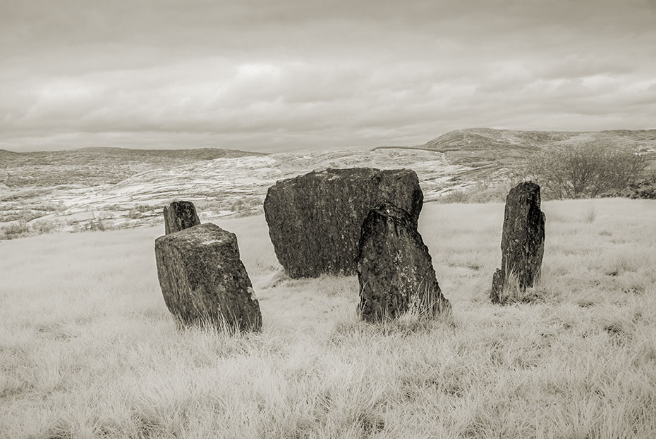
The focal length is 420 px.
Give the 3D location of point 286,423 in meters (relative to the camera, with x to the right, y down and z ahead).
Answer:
(-0.32, 1.60, 3.32)

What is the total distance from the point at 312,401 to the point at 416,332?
196cm

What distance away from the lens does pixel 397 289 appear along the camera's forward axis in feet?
18.8

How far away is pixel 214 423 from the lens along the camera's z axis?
133 inches

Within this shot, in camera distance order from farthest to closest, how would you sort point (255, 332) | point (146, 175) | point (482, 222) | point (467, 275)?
point (146, 175)
point (482, 222)
point (467, 275)
point (255, 332)

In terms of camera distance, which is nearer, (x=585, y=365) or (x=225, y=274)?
(x=585, y=365)

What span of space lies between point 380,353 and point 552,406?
1804mm

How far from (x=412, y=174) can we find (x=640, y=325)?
15.7ft

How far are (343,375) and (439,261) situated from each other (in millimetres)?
6276

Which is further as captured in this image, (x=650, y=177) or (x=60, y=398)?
(x=650, y=177)

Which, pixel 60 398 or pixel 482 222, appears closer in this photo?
pixel 60 398

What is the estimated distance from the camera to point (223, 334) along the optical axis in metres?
5.33

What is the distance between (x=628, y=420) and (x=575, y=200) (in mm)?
22156

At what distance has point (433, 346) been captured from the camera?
15.1ft

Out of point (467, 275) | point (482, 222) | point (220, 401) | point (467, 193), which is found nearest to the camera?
point (220, 401)

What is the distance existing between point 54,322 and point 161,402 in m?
4.13

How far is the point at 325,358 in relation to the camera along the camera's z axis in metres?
4.42

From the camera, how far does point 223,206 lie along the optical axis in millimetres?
37156

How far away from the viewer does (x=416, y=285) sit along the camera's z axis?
5723 mm

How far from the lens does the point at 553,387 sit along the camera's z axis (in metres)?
3.71

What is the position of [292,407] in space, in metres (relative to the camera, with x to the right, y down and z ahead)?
(-0.30, 1.57, 3.54)

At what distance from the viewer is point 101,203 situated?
4244cm

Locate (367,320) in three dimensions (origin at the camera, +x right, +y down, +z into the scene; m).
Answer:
(0.53, 1.37, 5.77)
